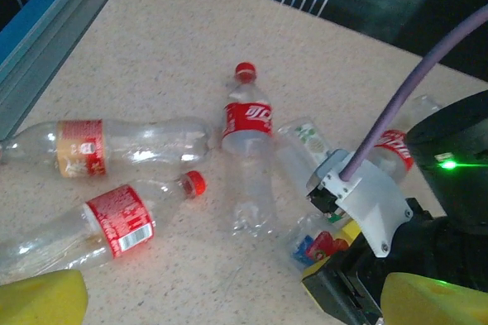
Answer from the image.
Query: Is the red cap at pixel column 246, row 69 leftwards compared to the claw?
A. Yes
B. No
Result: B. No
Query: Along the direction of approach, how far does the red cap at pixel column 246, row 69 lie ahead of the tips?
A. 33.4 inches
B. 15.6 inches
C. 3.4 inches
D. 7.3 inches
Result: B. 15.6 inches
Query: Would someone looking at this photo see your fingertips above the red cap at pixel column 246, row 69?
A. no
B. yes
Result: A. no
